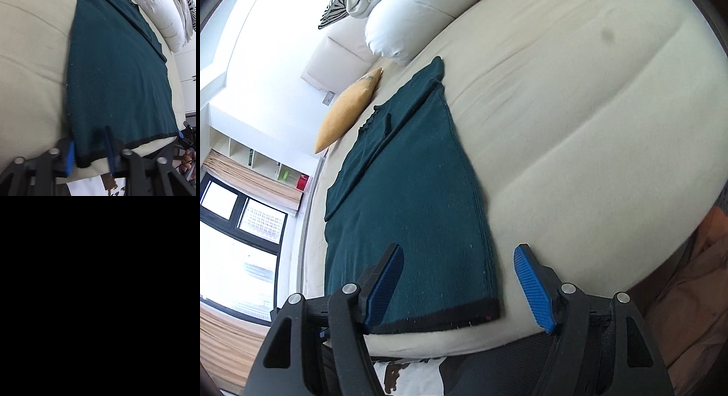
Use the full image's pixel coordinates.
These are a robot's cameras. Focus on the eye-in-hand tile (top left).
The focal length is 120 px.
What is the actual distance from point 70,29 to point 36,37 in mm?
47

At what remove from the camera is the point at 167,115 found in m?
0.302

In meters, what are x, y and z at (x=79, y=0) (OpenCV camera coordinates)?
(-0.027, -0.162, 0.145)

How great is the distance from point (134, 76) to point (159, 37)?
587 mm

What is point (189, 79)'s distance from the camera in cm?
139.6

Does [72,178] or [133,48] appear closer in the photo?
[72,178]

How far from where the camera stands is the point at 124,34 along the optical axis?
219 mm

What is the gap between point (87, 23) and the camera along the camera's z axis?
14.5 centimetres

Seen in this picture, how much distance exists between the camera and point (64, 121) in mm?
101

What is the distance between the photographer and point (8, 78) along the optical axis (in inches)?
2.76

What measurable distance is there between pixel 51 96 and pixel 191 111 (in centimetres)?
187.9

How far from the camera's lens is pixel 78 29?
13.1 cm

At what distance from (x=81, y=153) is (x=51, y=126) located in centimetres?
3.9

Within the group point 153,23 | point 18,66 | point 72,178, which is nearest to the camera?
point 18,66

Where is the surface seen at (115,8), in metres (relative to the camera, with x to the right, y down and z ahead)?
(0.045, -0.218, 0.225)

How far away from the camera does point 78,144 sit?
0.101 metres

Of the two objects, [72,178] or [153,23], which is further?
[153,23]

